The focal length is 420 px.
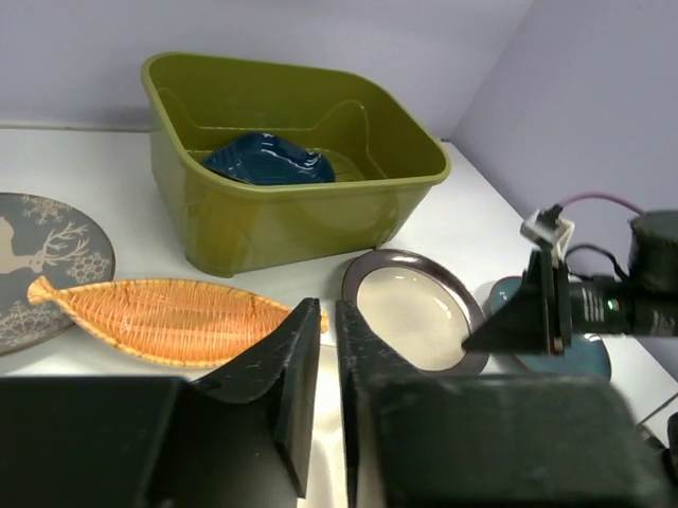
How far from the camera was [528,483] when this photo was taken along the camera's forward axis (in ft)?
0.095

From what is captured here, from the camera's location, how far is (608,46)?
73.8 cm

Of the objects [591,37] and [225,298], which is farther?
[591,37]

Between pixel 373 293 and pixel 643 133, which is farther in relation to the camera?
pixel 643 133

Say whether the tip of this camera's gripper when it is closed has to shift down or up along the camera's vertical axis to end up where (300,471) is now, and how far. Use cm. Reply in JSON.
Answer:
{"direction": "down", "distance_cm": 3.8}

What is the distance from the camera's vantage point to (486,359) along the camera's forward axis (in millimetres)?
554

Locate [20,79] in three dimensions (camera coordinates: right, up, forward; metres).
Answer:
(-0.427, 0.239, 0.545)

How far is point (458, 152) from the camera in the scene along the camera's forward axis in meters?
1.009

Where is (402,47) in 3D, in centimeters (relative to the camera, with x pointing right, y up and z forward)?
(11.4, 40.6, 78.5)

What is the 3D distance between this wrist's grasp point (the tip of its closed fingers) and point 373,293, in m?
0.428

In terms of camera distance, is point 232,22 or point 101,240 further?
point 232,22

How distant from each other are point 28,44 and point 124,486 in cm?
68.8

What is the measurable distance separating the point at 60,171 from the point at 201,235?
0.243m

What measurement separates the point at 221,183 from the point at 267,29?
38.7 cm

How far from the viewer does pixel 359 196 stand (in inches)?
19.40

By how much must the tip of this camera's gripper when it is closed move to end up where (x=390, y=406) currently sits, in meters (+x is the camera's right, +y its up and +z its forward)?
(0.010, 0.004, -0.116)

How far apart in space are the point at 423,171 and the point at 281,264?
25.4cm

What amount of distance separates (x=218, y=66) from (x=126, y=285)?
1.045 feet

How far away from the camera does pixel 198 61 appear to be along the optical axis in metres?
0.537

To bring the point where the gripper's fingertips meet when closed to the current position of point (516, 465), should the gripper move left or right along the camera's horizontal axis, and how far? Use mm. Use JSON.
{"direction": "right", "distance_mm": 18}

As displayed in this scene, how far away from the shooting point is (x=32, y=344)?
38.0 centimetres

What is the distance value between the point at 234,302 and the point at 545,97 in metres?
0.759

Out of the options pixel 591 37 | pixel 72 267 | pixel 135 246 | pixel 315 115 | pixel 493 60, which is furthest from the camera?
pixel 493 60

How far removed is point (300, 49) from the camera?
0.694m

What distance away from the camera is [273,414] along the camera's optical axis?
71mm

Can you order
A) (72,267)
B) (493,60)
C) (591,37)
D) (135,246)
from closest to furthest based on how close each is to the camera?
(72,267) → (135,246) → (591,37) → (493,60)

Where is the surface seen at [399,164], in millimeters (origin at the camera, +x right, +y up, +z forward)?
(93, 153, 666)
